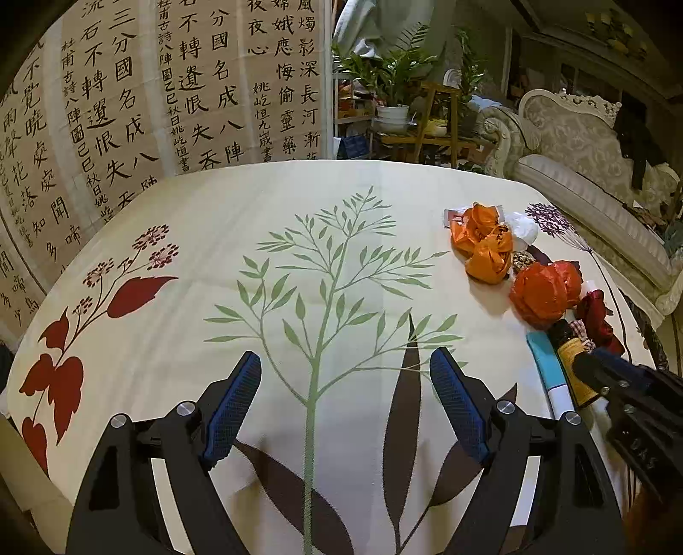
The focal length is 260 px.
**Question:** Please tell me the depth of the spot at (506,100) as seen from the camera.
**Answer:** It's 276.9 centimetres away.

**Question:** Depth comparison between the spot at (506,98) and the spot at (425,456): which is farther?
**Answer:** The spot at (506,98).

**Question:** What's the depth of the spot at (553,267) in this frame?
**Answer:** Looks like 16.9 centimetres.

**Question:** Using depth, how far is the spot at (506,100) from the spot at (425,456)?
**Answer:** approx 479.4 centimetres

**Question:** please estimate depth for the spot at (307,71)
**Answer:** Depth: 71.0 centimetres.

